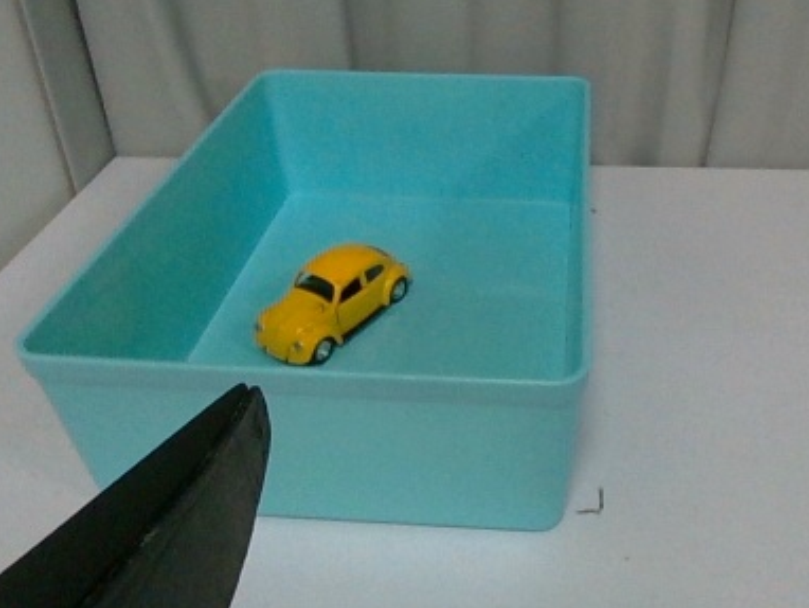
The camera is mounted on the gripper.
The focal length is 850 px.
Is the beetle at (331, 299) right of the gripper or left of it? Tell me briefly.
To reach the beetle at (331, 299), the hand has to go left.
how far in front of the tool tip is the beetle at (331, 299), along the approach
(Unit: m) Tell me briefly.
The along-axis distance from the fingertips to the beetle at (331, 299) works out to 0.306 metres.
